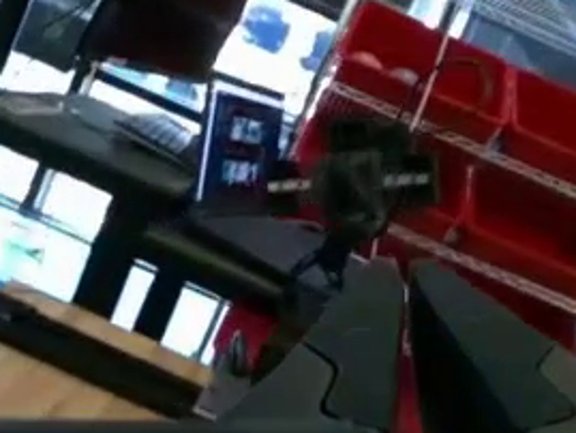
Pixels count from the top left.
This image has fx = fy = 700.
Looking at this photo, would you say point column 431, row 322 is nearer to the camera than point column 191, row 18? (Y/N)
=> Y
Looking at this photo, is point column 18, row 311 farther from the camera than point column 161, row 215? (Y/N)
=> N
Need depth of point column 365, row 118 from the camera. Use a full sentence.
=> The camera is separated from point column 365, row 118 by 77 centimetres.
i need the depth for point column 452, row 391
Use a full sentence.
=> The distance from the camera to point column 452, row 391 is 7 centimetres.
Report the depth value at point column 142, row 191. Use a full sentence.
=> The distance from the camera to point column 142, row 191 is 117 centimetres.
